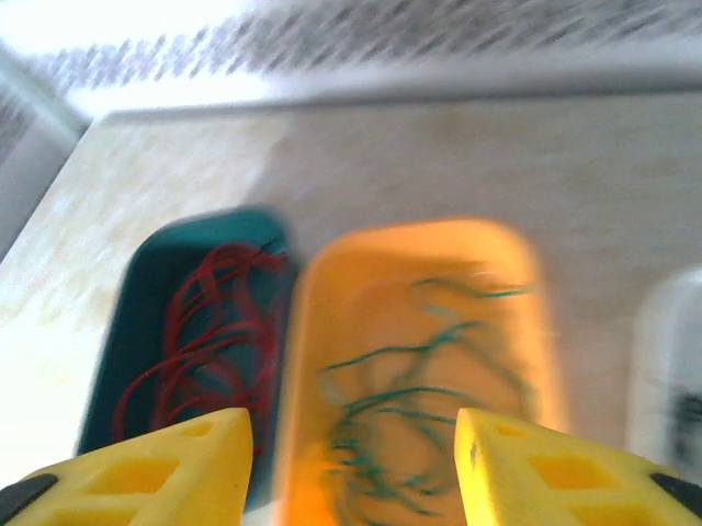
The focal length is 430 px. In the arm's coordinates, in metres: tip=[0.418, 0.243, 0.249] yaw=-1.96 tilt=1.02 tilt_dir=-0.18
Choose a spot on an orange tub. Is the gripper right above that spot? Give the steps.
Orange tub: pixel (417, 237)
Spot straight below the gripper: (463, 493)
Offset right in the image ~ -0.007 m
Offset up in the image ~ 0.171 m
Image right, in the arm's axes = (cos(yaw), sin(yaw)) = (cos(-1.96), sin(-1.96)) = (-0.379, -0.925)
Image up, in the arm's axes = (-sin(yaw), cos(yaw)) = (0.925, -0.379)
Move = offset right * image right + offset up * image up = -0.007 * (-0.379, -0.925) + 0.171 * (0.925, -0.379) = (0.161, -0.058) m
Goal = tip + move = (0.418, 0.243) + (0.161, -0.058) = (0.579, 0.185) m
Distance to move = sqrt(0.161**2 + (-0.058)**2) = 0.171 m
Lined up (within 0.02 m)? 0.171 >= 0.02, so no
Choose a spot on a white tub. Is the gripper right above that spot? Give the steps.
White tub: pixel (658, 352)
Spot straight below the gripper: (463, 493)
Offset right in the image ~ 0.140 m
Offset up in the image ~ 0.080 m
Image right, in the arm's axes = (cos(yaw), sin(yaw)) = (cos(-1.96), sin(-1.96)) = (-0.379, -0.925)
Image up, in the arm's axes = (-sin(yaw), cos(yaw)) = (0.925, -0.379)
Move = offset right * image right + offset up * image up = 0.140 * (-0.379, -0.925) + 0.080 * (0.925, -0.379) = (0.021, -0.160) m
Goal = tip + move = (0.418, 0.243) + (0.021, -0.160) = (0.439, 0.083) m
Distance to move = sqrt(0.021**2 + (-0.160)**2) = 0.161 m
Lined up (within 0.02 m)? 0.161 >= 0.02, so no
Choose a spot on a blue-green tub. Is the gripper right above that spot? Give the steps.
Blue-green tub: pixel (109, 362)
Spot straight below the gripper: (463, 493)
Offset right in the image ~ -0.268 m
Offset up in the image ~ 0.099 m
Image right, in the arm's axes = (cos(yaw), sin(yaw)) = (cos(-1.96), sin(-1.96)) = (-0.379, -0.925)
Image up, in the arm's axes = (-sin(yaw), cos(yaw)) = (0.925, -0.379)
Move = offset right * image right + offset up * image up = -0.268 * (-0.379, -0.925) + 0.099 * (0.925, -0.379) = (0.193, 0.210) m
Goal = tip + move = (0.418, 0.243) + (0.193, 0.210) = (0.611, 0.453) m
Distance to move = sqrt(0.193**2 + 0.210**2) = 0.285 m
Lined up (within 0.02 m)? 0.285 >= 0.02, so no
